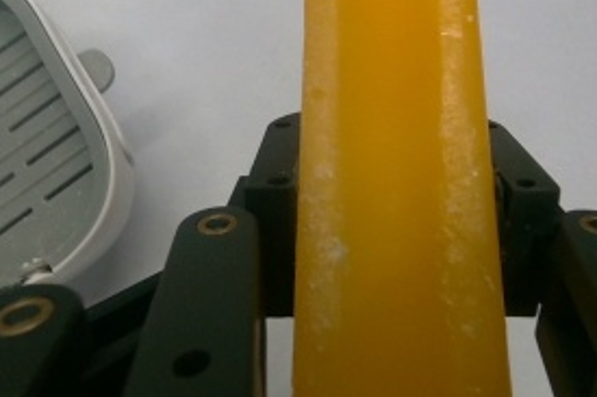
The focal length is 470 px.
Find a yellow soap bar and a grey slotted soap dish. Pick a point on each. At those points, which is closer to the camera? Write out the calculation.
Yellow soap bar: at (400, 352), depth: about 6.8 cm
Grey slotted soap dish: at (11, 159), depth: about 17.8 cm
Compare the depths: 6.8 < 17.8
Closer to the camera: yellow soap bar
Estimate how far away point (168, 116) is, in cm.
22.5
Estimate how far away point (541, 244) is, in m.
0.08
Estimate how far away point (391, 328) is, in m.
0.07
